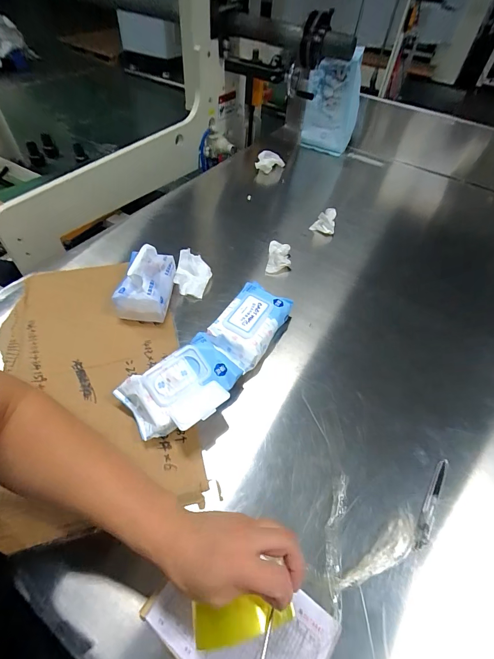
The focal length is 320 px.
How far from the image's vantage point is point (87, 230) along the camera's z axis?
834 mm

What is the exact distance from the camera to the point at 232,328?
568mm

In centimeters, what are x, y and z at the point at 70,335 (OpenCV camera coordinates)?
(-33.5, 1.2, 60.0)

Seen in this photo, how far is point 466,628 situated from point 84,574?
1.555 feet

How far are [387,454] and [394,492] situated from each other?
0.059 meters

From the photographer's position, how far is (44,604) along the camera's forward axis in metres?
0.372

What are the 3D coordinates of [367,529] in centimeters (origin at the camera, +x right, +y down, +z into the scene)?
(16.9, 28.0, 44.5)

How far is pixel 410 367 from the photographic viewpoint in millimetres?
618

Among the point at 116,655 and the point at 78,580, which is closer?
the point at 116,655

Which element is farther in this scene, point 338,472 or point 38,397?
point 338,472

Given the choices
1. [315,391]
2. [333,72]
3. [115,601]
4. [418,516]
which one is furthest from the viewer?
[333,72]

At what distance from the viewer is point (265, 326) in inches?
22.90

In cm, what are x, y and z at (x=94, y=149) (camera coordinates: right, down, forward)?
(-114.8, -135.8, 239.1)

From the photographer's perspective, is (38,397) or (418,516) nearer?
(38,397)

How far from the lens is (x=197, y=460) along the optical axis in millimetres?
481

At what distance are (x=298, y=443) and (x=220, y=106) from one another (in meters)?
1.115

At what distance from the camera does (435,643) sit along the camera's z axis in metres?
0.380

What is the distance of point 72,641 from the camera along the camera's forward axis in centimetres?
35.5

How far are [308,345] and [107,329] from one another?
1.314 feet

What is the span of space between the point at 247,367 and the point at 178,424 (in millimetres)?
158

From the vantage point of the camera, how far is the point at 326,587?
393 millimetres

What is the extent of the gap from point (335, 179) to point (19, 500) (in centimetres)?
121.9

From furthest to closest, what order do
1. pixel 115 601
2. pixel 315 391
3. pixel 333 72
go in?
pixel 333 72 → pixel 315 391 → pixel 115 601
